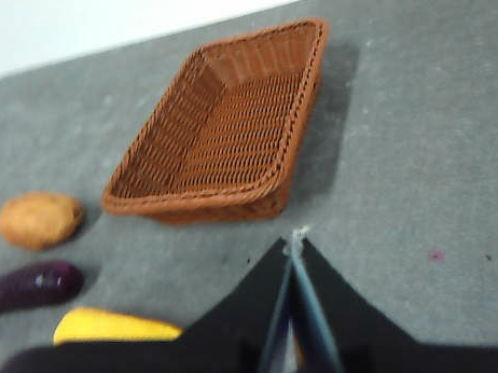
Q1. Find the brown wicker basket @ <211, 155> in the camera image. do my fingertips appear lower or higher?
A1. Lower

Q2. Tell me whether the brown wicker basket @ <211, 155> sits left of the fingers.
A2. Yes

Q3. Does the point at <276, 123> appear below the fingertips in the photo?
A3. No

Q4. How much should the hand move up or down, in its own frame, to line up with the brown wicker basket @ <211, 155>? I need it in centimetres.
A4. 12.6 cm down

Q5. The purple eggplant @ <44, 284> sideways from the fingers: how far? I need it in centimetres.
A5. 22.5 cm left

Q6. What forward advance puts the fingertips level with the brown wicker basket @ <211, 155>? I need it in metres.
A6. 0.388 m

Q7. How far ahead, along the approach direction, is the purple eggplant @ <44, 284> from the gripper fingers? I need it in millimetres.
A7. 248 mm

